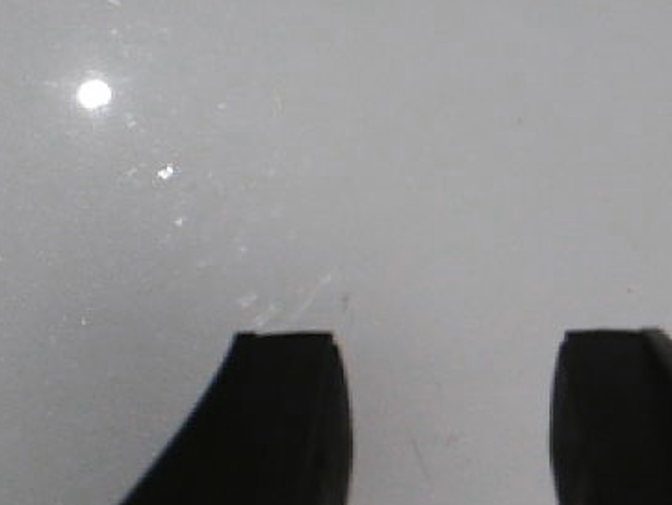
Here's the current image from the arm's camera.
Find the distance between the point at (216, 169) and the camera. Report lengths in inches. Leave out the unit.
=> 14.1
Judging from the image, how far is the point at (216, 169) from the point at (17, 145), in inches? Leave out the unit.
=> 2.9
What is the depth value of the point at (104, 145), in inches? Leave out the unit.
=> 14.2
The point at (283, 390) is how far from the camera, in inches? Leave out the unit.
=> 4.0
